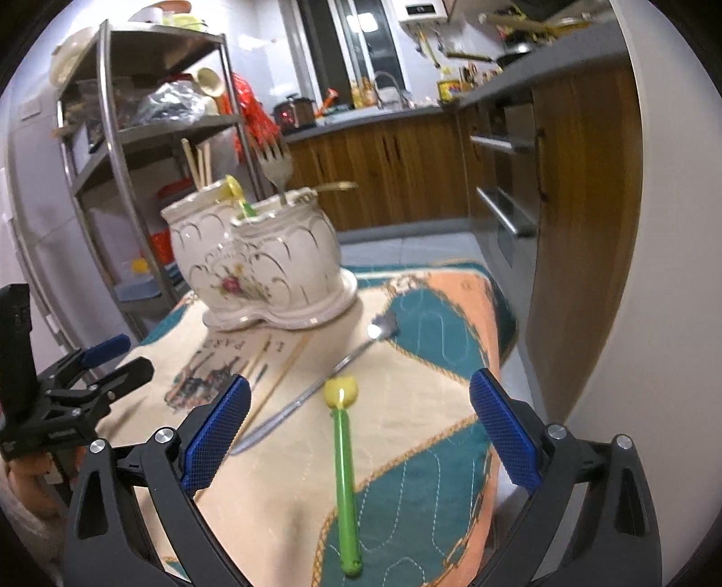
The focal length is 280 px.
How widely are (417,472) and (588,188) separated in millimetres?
420

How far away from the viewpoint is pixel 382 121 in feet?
4.324

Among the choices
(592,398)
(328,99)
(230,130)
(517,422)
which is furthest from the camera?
(328,99)

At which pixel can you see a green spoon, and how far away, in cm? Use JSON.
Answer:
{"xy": [344, 474], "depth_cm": 13.2}

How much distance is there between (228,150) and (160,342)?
0.946 m

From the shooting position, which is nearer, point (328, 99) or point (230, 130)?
point (230, 130)

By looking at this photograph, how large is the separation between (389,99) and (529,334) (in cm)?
176.0

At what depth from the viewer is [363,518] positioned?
11.0 centimetres

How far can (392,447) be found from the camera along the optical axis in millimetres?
144

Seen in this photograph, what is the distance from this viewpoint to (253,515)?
11.6cm

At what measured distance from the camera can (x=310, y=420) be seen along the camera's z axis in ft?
0.572

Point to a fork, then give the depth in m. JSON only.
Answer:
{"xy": [276, 160], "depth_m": 0.177}

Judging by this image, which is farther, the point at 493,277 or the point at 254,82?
the point at 254,82

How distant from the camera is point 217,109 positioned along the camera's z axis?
2.264ft

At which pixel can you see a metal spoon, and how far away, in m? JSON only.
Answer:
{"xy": [312, 389], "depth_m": 0.198}

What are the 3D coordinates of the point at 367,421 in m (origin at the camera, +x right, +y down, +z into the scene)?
(0.003, 0.078, 0.165)

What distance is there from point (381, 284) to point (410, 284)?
3.2 centimetres

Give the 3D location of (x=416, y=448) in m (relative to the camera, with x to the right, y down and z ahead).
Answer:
(0.031, 0.085, 0.140)

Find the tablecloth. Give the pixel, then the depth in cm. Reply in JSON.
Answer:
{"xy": [429, 407], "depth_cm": 16.3}

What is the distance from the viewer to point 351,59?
1596mm

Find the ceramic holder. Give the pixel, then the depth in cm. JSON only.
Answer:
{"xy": [257, 258], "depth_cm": 20.6}

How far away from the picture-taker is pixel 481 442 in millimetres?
133
